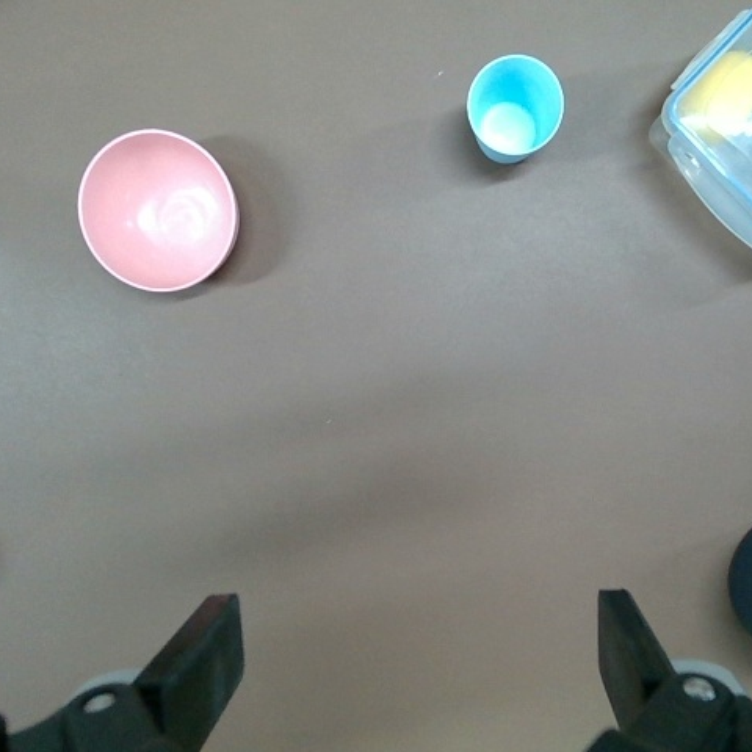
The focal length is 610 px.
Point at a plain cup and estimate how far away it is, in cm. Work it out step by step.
Position in the image: (516, 94)
Edge pixels: (493, 62), (537, 149)
Apparent size = sqrt((537 - 493)^2 + (149 - 62)^2) = 97 px
True size: about 8.3 cm
Depth = focal length * true size / apparent size = 610 * 8.3 / 97 = 52.2 cm
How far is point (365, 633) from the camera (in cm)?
61.8
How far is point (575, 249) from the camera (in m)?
0.567
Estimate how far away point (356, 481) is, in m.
0.597
